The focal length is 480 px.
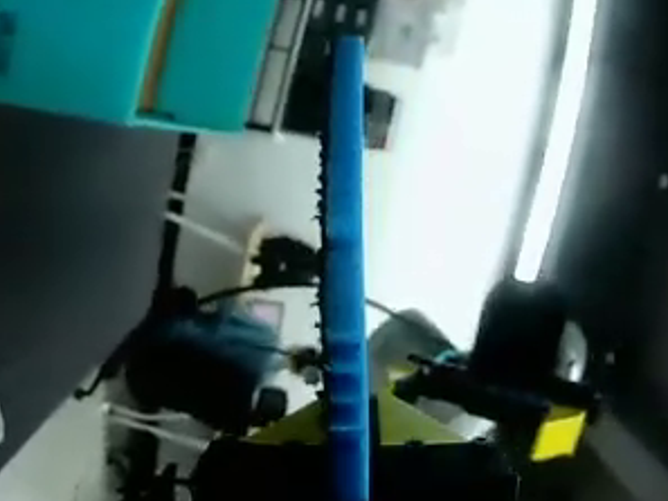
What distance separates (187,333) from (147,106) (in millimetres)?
1875

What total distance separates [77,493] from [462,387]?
2864mm

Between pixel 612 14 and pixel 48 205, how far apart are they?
348.5 cm

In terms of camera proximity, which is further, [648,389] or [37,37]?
[648,389]

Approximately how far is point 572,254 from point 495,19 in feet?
5.822

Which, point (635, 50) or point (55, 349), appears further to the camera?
point (635, 50)

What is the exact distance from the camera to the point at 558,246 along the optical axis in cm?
294.2

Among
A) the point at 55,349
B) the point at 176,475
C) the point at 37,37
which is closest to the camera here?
the point at 37,37

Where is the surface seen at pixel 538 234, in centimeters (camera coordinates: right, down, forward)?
(134.3, -8.9, 292.5)

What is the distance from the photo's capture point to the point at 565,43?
3031mm

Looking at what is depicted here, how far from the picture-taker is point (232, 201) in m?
3.179

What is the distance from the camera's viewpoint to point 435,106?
3092 millimetres

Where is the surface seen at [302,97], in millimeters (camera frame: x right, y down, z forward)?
(-189, -883, 2656)

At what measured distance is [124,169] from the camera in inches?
25.40

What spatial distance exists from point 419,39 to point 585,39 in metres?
1.115

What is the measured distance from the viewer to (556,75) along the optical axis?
307.8 cm

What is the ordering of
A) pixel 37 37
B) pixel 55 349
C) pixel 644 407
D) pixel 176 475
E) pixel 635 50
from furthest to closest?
pixel 176 475
pixel 635 50
pixel 644 407
pixel 55 349
pixel 37 37

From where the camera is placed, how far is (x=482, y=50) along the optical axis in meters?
3.028

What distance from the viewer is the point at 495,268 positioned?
334.7 cm

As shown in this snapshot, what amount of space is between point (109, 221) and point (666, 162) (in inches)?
132.38

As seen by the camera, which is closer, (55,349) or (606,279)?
(55,349)

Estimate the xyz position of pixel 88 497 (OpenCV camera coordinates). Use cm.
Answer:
(-156.4, 159.1, 243.6)

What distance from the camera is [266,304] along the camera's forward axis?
3.027m
